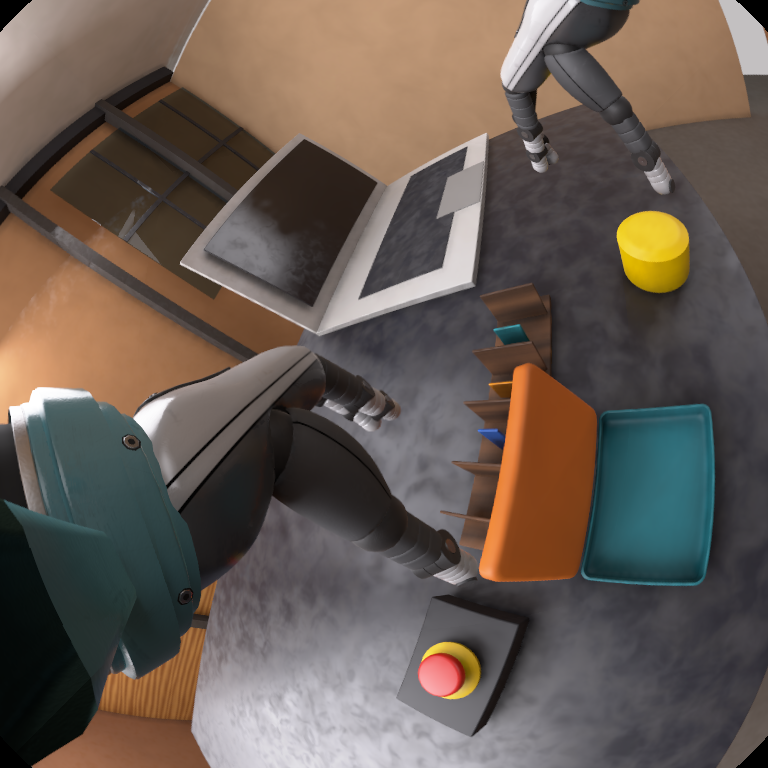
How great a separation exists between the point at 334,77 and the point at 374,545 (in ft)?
8.79

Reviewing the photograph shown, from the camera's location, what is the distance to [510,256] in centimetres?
46.8

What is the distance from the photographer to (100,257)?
3.922 ft

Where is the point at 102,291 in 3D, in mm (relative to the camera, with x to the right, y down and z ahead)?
(-1728, -568, 1319)

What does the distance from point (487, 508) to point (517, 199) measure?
573mm

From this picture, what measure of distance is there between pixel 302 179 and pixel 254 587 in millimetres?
1124

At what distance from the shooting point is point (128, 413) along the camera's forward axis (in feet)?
4.71

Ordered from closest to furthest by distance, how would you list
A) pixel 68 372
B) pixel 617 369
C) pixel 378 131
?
pixel 617 369
pixel 68 372
pixel 378 131

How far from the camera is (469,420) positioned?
390mm

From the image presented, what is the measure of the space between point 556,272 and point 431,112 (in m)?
2.18

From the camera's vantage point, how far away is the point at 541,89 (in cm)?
121.1

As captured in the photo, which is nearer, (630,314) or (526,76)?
(526,76)

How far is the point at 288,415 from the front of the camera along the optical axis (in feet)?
0.29

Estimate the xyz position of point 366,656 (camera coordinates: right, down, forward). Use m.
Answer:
(-0.023, 0.360, 0.305)

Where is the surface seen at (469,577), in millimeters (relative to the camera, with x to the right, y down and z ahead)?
(38, 86, 117)

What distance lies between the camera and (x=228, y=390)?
0.242 feet

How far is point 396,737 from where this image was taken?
208 millimetres

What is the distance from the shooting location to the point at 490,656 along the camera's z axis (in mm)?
199

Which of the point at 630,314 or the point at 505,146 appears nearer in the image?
the point at 630,314

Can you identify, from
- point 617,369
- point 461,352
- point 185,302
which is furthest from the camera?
point 185,302

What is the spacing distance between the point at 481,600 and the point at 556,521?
0.14 meters

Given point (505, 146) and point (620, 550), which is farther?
point (505, 146)

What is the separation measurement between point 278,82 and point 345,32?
2.270 ft
